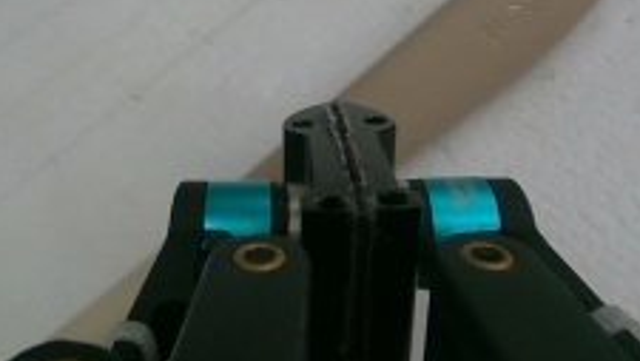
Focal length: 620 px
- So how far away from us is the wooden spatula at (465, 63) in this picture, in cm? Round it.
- The wooden spatula at (465, 63) appears at a camera distance of 15cm.
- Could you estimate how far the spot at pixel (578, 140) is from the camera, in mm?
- From where the picture was taken, the spot at pixel (578, 140) is about 142mm away.
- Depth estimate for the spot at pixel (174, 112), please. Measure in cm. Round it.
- From where the picture was taken, the spot at pixel (174, 112) is about 14cm away.
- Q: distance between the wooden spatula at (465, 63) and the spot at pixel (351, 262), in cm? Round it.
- Between the wooden spatula at (465, 63) and the spot at pixel (351, 262), the distance is 9cm.
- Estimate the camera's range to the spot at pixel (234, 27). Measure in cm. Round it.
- The spot at pixel (234, 27) is at a depth of 16cm.
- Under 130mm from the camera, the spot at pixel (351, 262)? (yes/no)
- yes
